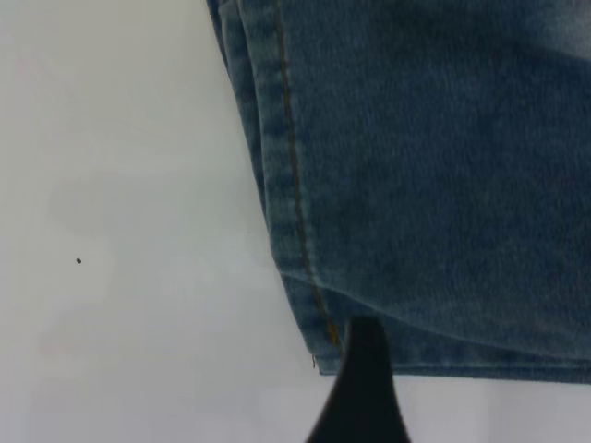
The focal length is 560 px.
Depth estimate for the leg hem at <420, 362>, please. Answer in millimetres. 193 mm.
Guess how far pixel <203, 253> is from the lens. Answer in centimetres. 21.6 cm.
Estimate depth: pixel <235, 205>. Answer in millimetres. 211 mm.
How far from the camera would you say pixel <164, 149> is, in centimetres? 21.7 cm.
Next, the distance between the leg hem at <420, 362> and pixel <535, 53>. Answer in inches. 4.1 in.
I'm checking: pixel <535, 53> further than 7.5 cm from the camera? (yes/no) Yes.
